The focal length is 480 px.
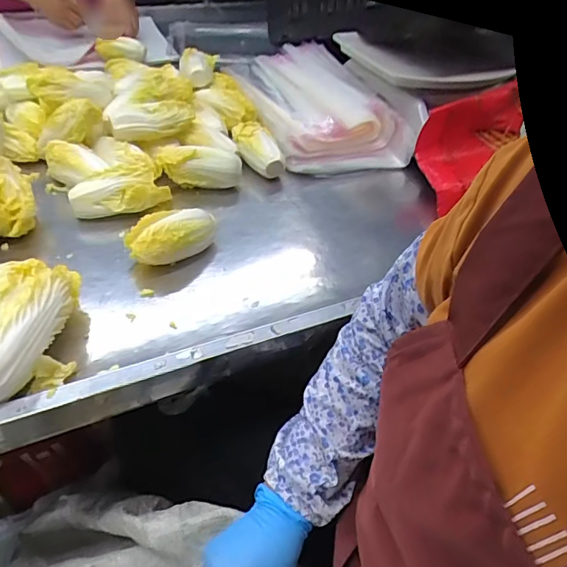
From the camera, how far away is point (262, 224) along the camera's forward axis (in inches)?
25.87

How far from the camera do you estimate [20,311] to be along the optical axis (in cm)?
42.4

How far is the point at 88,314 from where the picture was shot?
52.3 centimetres

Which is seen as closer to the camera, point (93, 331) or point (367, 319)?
point (367, 319)

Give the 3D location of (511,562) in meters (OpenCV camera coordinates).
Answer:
(0.099, 0.122, 0.211)

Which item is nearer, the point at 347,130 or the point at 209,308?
the point at 209,308

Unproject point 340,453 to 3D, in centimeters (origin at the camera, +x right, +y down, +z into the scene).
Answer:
(5.1, 15.3, 43.4)

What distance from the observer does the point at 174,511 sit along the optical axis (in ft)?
1.70

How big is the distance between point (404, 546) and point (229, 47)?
3.909 ft

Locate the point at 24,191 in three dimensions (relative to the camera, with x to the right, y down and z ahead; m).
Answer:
(-0.310, -0.110, 0.580)

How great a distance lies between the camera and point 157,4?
3.559 ft

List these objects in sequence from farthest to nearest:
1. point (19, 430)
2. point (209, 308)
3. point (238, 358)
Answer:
1. point (209, 308)
2. point (238, 358)
3. point (19, 430)

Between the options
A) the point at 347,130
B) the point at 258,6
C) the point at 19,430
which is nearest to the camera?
the point at 19,430

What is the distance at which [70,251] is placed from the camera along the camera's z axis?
58.7 cm

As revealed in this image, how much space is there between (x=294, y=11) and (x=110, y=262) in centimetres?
79.0

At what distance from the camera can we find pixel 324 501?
42.4cm

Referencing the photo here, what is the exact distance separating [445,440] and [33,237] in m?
0.54

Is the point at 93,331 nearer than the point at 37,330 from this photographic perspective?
No

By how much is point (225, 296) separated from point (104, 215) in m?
0.22

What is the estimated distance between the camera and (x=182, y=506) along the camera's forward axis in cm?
53.0

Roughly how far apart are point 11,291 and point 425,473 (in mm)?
374

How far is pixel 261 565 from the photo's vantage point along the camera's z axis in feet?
1.30

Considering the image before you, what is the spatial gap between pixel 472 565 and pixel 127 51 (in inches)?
36.78
